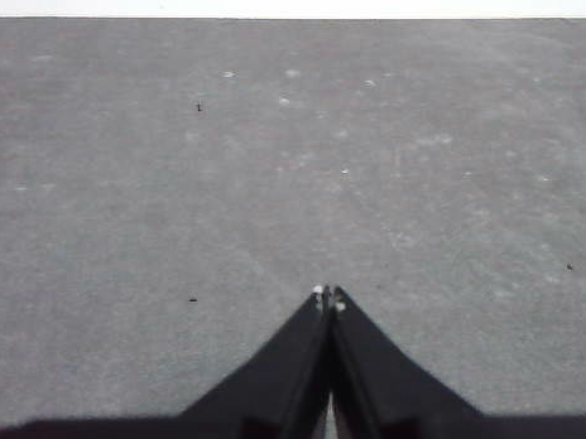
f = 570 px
Do you think the point at (207, 11) or the point at (126, 112) is closer to the camera?
[A] the point at (207, 11) [B] the point at (126, 112)
Answer: B
How far does the camera sit from the point at (534, 215)?
[A] 166.3 cm [B] 344.8 cm [C] 38.6 cm [D] 80.2 cm
Answer: C
Find the distance between the point at (471, 126) and the camera.
[A] 50.0 cm [B] 103.6 cm
Answer: A
Could you check if the point at (191, 119) is closer to the camera than 80 cm?
[A] Yes [B] No
Answer: A
Quick one: the point at (268, 193) nearer the lens than the point at (167, 129)?
[A] No [B] Yes
Answer: B
